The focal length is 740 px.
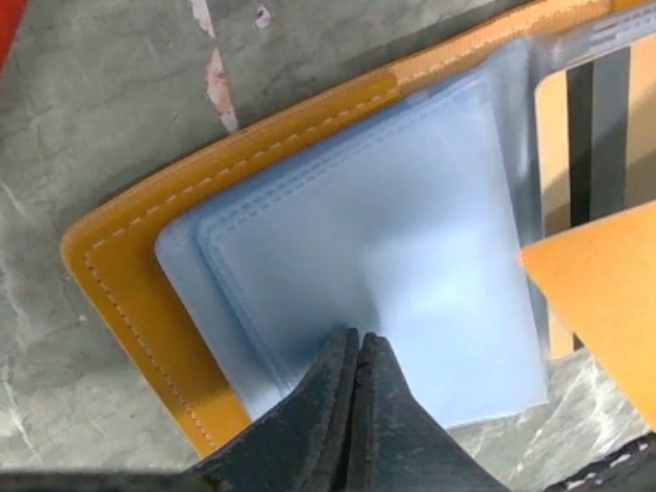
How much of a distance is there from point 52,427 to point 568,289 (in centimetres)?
10.5

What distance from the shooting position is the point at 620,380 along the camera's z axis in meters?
0.169

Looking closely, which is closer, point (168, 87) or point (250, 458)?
point (250, 458)

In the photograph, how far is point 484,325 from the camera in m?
0.160

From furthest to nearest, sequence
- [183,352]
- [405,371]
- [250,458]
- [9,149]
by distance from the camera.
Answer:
[405,371], [183,352], [9,149], [250,458]

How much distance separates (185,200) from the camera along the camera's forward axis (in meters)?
0.118

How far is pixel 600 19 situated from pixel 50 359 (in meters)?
0.113

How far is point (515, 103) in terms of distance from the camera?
13.0cm

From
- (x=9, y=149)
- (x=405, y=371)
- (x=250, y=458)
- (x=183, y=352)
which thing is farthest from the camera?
(x=405, y=371)

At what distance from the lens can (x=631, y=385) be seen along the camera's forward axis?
0.169 m

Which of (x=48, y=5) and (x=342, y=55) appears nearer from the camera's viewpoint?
(x=48, y=5)

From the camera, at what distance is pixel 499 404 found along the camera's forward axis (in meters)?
0.179

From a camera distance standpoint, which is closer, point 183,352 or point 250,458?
point 250,458

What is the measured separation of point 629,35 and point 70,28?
0.090 metres

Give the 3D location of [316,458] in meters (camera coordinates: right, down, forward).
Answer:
(-0.001, 0.024, 0.084)

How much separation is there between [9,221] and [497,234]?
0.287 ft

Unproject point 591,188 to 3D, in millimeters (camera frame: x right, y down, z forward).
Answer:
(54, -12, 146)

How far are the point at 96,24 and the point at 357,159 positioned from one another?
0.044m

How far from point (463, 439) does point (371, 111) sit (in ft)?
0.397

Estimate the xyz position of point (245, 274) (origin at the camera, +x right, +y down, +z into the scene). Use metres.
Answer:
(-0.014, 0.005, 0.126)

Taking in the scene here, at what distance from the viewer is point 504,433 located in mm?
216

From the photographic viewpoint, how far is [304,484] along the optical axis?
0.075 metres

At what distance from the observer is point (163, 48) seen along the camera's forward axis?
0.351 ft
